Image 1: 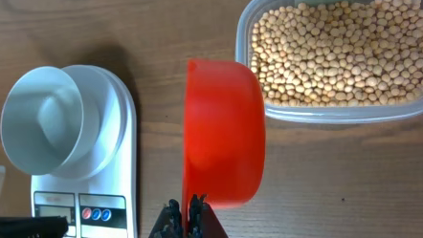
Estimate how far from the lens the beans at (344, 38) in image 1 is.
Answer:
About 275 mm.
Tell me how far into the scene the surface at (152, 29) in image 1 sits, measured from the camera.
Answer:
About 389 mm.
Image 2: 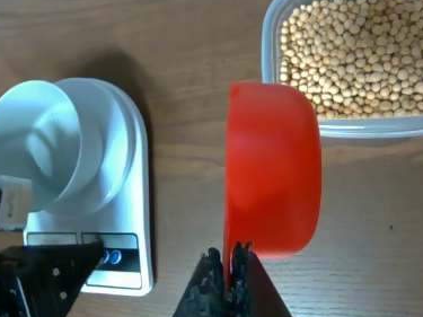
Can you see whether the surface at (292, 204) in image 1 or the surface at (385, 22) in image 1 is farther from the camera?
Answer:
The surface at (292, 204) in image 1.
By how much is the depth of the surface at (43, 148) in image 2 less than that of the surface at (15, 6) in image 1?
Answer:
84 mm.
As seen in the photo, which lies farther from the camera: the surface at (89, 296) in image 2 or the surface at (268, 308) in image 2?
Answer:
The surface at (89, 296) in image 2.
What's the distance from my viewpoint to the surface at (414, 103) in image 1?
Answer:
About 241 mm.
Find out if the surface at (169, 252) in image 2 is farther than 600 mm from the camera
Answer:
No.
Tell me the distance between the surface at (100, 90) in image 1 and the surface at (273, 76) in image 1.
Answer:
About 197 mm.
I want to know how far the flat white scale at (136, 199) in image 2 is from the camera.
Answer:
About 357 mm.
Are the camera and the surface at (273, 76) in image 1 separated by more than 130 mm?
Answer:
Yes.
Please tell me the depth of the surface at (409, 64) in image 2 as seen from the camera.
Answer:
About 252 mm.
